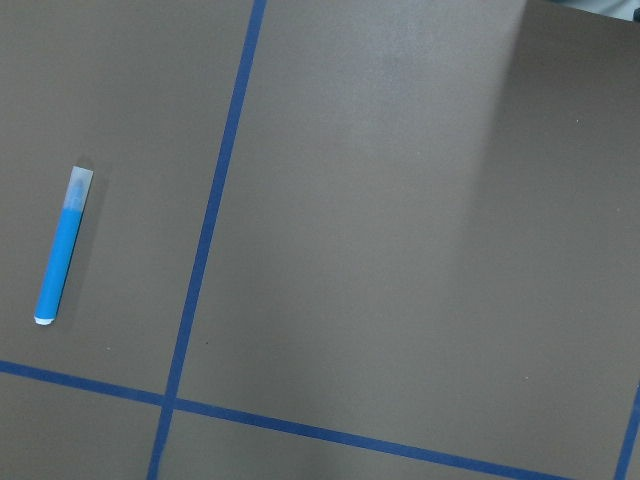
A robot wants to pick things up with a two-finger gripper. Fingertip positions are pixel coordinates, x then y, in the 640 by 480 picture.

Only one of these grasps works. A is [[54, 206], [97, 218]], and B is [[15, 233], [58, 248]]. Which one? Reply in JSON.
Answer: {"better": "A", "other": "finger_hits_object"}

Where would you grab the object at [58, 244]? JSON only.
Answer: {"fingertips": [[45, 240], [88, 251]]}

